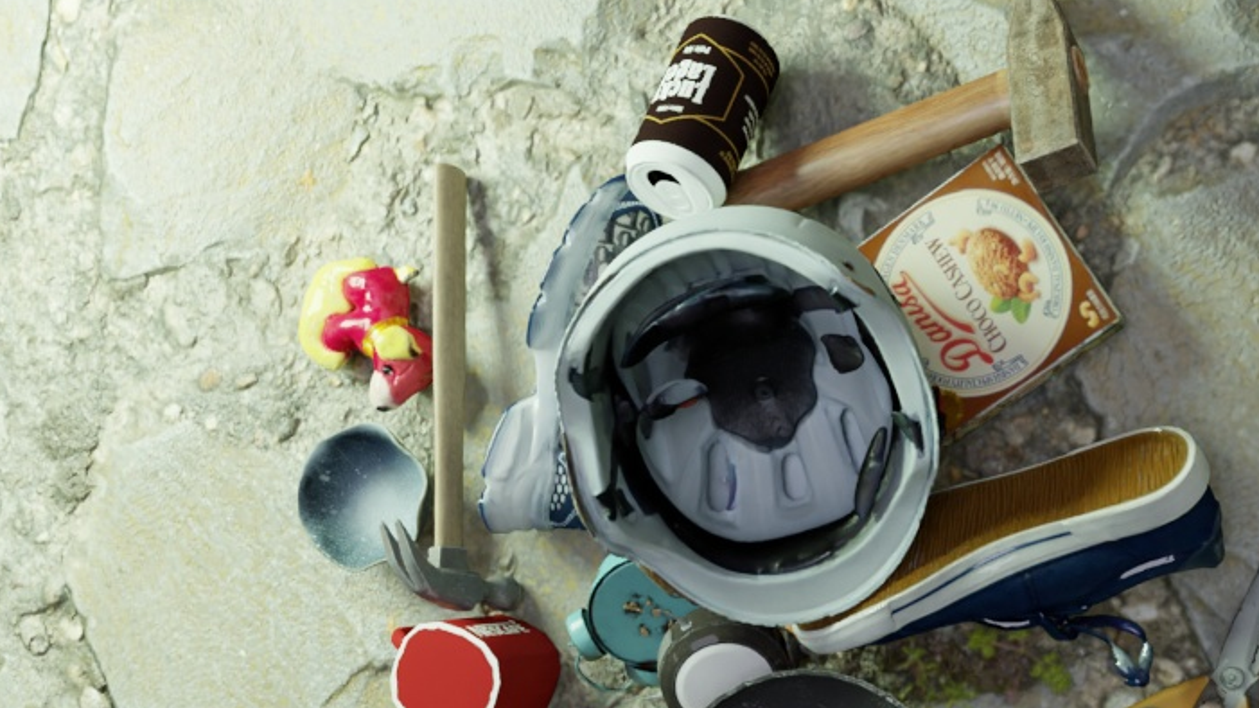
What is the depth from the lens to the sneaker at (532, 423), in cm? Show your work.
Opposite edges: (616, 176), (523, 530)
Actual size parallel to the image plane ≈ 25.9 cm
Apparent size = √((616 − 523)² + (530 − 176)²) = 366 px
Focal length ≈ 1650 px
Distance from the camera = focal length × actual size ÷ apparent size = 1650 × 25.9 ÷ 366 = 116.8 cm
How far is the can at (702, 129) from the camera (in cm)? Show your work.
Opposite edges: (744, 24), (658, 215)
Actual size parallel to the image plane ≈ 14.1 cm
Apparent size = √((744 − 658)² + (215 − 24)²) = 209 px
Distance from the camera = focal length × actual size ÷ apparent size = 1650 × 14.1 ÷ 209 = 111.3 cm
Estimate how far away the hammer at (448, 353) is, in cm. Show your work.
Opposite edges: (436, 166), (498, 610)
Actual size parallel to the image plane ≈ 32.7 cm
Apparent size = √((498 − 436)² + (610 − 166)²) = 448 px
Distance from the camera = focal length × actual size ÷ apparent size = 1650 × 32.7 ÷ 448 = 120.4 cm
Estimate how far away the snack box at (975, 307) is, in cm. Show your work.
Opposite edges: (915, 202), (1040, 384)
Actual size parallel to the image plane ≈ 14.7 cm
Apparent size = √((1040 − 915)² + (384 − 202)²) = 221 px
Distance from the camera = focal length × actual size ÷ apparent size = 1650 × 14.7 ÷ 221 = 109.8 cm
